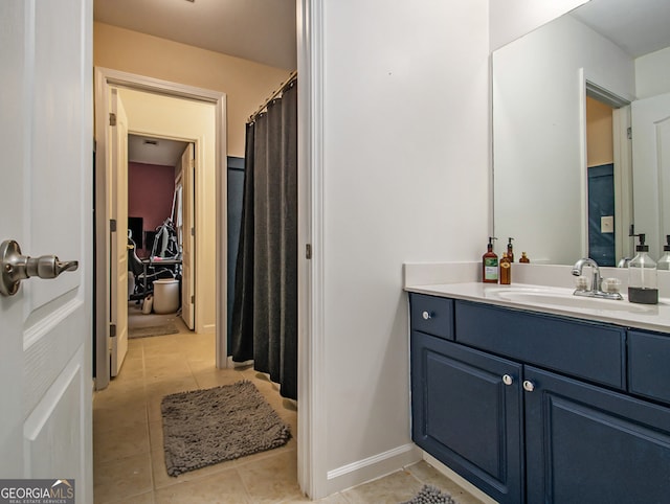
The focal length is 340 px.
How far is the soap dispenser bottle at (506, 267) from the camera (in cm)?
172.6
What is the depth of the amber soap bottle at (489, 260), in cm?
173.5
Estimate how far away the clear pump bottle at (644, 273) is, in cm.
124.9
